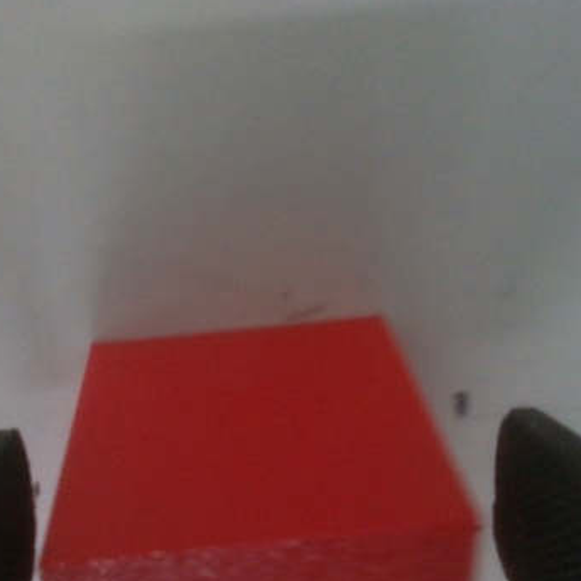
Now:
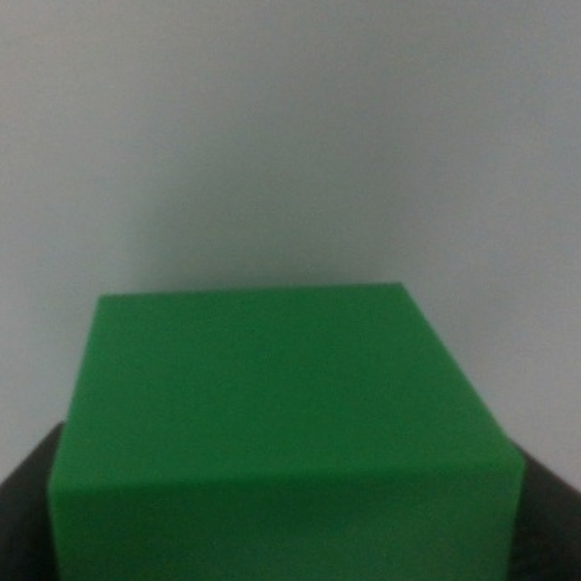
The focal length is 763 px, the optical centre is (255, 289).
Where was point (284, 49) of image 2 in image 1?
out of view
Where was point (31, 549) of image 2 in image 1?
on the gripper
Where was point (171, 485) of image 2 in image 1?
moved
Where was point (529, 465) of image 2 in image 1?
on the gripper
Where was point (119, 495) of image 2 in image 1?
moved
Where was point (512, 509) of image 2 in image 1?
on the gripper
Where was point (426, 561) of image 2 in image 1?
out of view
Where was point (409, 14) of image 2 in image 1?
out of view
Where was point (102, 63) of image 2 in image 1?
out of view
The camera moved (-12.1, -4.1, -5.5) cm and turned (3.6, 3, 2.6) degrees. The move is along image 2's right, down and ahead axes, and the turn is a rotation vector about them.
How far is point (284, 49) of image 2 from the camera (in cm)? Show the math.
In image 1: out of view, so can't triangulate
Depth ≈ 12.8 cm
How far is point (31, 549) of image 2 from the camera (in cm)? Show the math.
In image 1: it moves with the camera, so can't triangulate
Depth ≈ 8.7 cm
